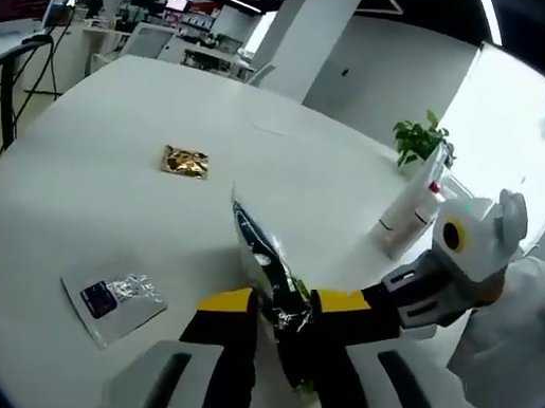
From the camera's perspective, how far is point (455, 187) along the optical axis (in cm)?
181.8

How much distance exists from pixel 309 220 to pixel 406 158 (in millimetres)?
901

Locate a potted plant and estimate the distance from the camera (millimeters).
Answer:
(417,141), 888 millimeters

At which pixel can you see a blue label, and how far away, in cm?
(110, 299), 11.7 cm

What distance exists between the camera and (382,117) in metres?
2.571

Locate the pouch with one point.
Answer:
(271,278)

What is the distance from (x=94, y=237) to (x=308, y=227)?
0.245 meters

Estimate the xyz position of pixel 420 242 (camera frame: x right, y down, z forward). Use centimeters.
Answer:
(33.0, 9.3, 41.9)

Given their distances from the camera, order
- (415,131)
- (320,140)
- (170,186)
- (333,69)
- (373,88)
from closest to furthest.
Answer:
(170,186) < (320,140) < (415,131) < (373,88) < (333,69)

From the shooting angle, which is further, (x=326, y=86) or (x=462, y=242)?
(x=326, y=86)

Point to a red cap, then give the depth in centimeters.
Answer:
(434, 187), 29.2 centimeters

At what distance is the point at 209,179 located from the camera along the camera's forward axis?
27.7cm

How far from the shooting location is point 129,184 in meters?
0.206

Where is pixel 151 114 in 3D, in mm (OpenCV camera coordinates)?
(-220, -156, 339)

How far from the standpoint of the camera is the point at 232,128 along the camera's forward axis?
437 millimetres

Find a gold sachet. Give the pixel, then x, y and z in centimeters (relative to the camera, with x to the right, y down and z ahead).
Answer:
(185, 160), at (-11.7, -5.7, 28.0)

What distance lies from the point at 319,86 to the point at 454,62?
2.325m

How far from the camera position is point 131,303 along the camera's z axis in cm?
12.5

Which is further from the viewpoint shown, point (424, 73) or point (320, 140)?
point (424, 73)

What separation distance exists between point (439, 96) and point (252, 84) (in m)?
2.216

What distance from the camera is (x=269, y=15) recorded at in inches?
171.28

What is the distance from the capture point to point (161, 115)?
0.351 metres
